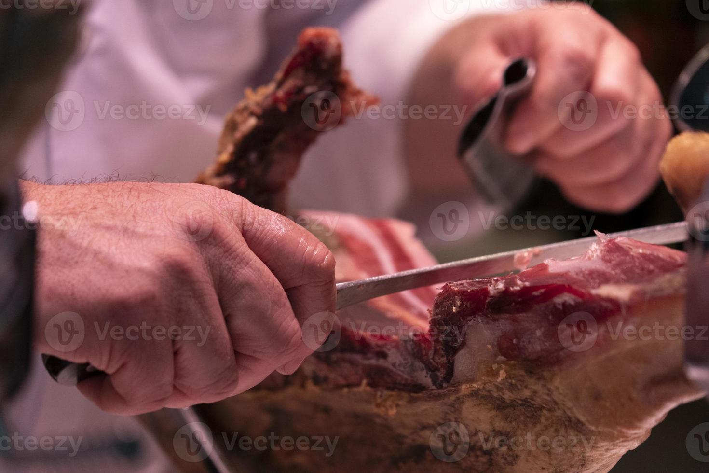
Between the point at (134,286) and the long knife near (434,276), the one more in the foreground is the point at (134,286).
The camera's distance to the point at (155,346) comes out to 0.276m.
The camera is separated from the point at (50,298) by 0.267m.
